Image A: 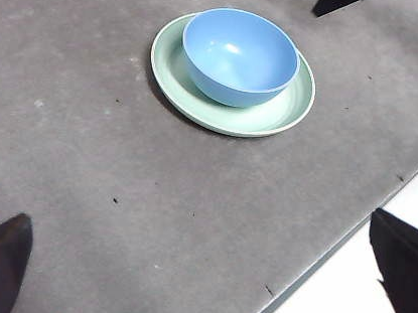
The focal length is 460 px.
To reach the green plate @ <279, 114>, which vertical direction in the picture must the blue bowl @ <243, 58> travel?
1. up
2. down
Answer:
2
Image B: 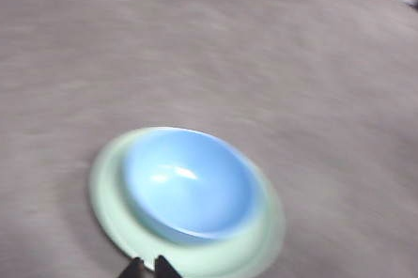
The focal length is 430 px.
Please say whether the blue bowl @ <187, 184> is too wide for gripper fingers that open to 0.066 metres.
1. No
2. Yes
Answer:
2
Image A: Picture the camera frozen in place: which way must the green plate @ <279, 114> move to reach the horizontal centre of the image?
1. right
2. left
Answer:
2
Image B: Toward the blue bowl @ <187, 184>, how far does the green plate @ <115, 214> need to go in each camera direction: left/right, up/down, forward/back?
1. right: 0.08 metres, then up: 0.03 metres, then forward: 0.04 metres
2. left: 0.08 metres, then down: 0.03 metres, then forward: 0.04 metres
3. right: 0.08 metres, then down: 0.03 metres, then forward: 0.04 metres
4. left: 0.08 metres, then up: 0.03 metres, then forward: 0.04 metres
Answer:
1
